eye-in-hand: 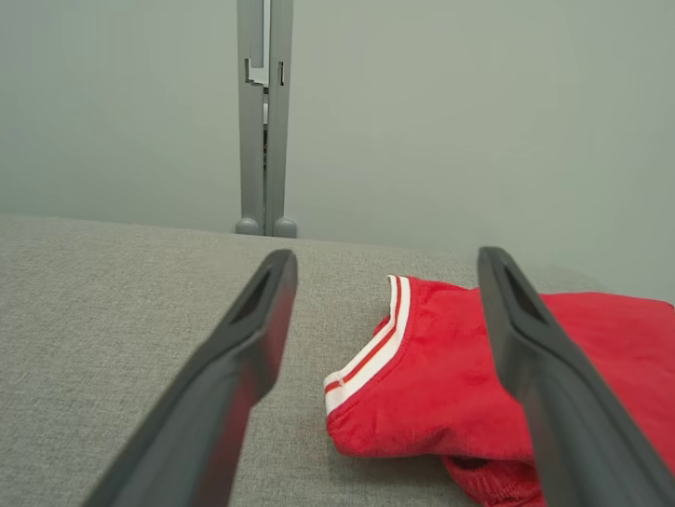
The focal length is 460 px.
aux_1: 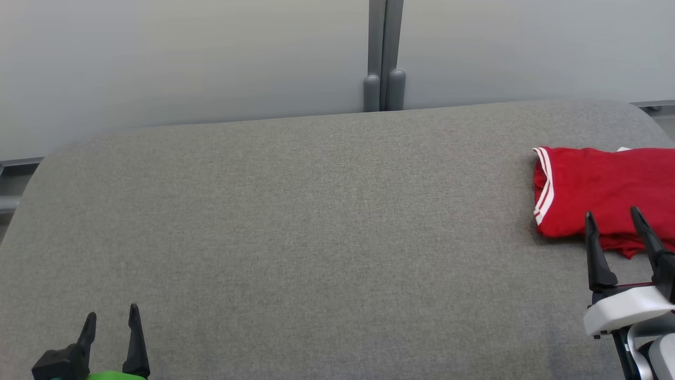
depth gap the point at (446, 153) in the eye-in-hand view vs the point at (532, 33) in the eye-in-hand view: 72 millimetres.
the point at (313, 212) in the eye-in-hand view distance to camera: 582 millimetres.
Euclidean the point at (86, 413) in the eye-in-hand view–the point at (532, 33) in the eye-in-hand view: 512 millimetres.
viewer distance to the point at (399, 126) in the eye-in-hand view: 522 millimetres.
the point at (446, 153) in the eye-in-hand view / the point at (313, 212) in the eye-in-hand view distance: 178 millimetres.
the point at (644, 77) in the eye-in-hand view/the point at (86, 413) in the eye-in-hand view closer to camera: The point at (86, 413) in the eye-in-hand view.
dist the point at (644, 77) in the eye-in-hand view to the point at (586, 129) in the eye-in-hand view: 80 millimetres.
